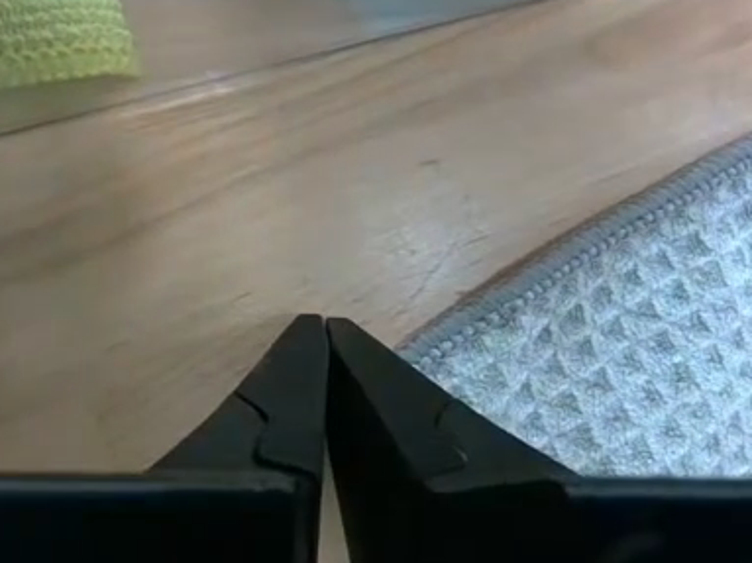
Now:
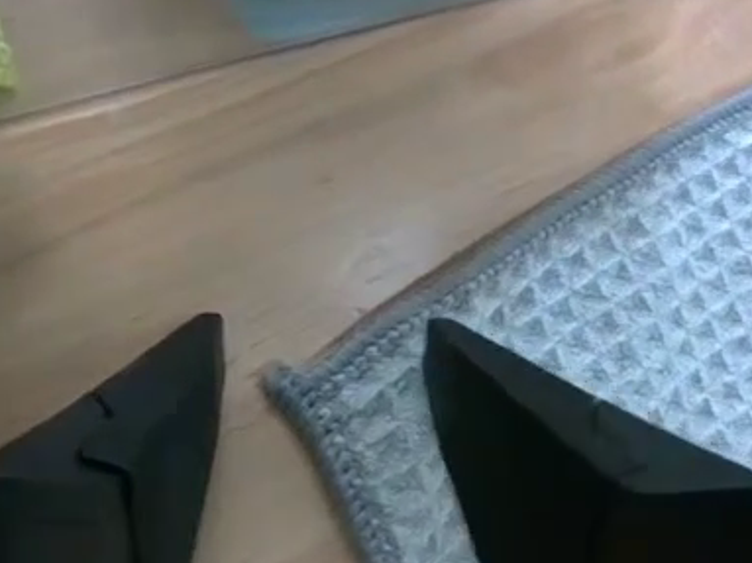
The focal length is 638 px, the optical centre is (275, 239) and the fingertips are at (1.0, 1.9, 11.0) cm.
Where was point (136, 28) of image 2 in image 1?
[245, 14]
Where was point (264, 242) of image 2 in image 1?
[365, 223]
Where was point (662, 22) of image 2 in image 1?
out of view
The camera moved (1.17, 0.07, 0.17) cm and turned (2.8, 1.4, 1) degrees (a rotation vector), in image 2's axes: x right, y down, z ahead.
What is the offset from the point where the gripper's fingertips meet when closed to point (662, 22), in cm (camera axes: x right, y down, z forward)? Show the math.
In image 1: out of view, so can't triangulate
Depth ~ 13.2 cm
Right of the camera = (x - centre x) * depth / focal length = (662 - 275) * 13.2 / 638 = 8.0 cm
Down from the camera = (y - centre y) * depth / focal length = (22 - 239) * 13.2 / 638 = -4.5 cm
Offset = (right, down, depth) - fingertips = (8.0, -4.5, 13.2) - (1.0, 1.9, 11.0) = (7.0, -6.4, 2.2) cm
Would closing now pinch that exact spot? no
